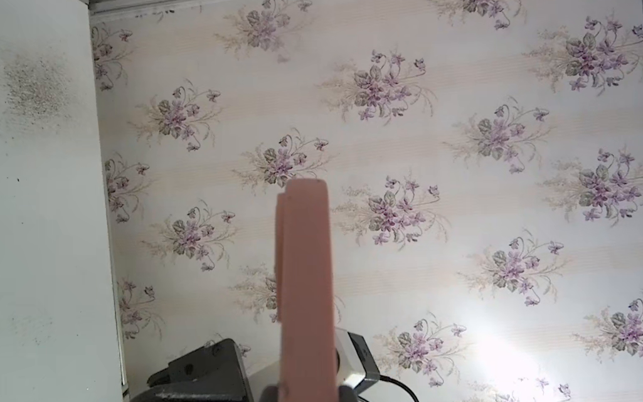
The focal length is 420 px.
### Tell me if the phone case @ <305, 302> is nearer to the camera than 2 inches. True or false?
false

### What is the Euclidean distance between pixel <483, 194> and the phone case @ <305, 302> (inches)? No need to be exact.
29 inches

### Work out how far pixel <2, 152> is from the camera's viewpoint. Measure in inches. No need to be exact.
20 inches

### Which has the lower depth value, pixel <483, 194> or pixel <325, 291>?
pixel <325, 291>

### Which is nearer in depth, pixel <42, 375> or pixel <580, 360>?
pixel <42, 375>

